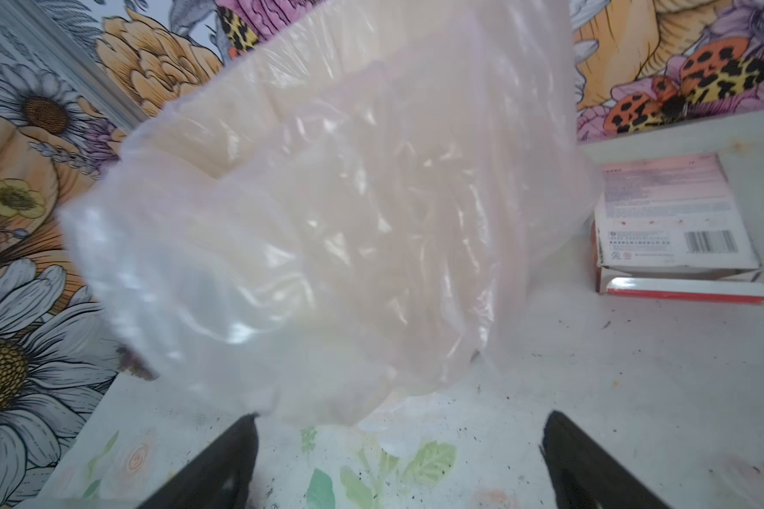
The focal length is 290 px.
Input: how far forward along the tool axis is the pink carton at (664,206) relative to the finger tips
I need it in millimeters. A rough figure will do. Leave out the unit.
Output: 202
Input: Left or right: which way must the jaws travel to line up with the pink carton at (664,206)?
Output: right
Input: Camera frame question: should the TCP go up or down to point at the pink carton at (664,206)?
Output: up
